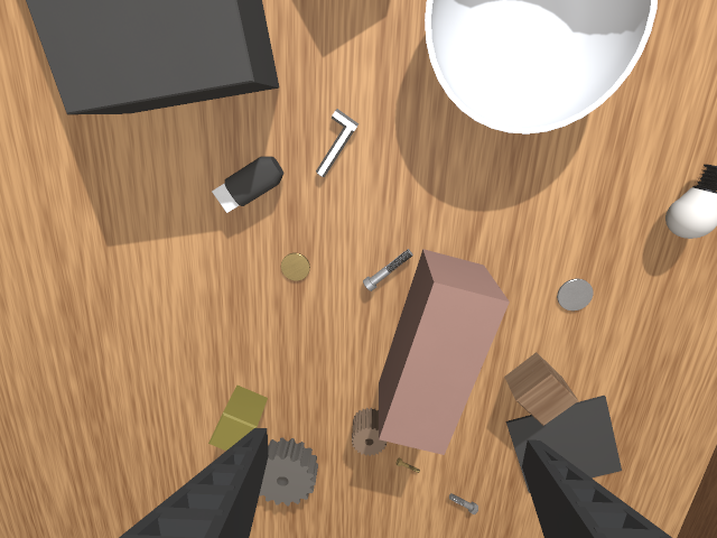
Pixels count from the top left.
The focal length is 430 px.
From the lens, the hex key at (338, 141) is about 10.0 in away.
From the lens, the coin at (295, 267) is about 11.3 in away.
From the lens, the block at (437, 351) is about 9.4 in away.
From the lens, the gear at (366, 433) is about 12.1 in away.
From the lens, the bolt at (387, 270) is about 11.0 in away.
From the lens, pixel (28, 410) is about 13.3 in away.
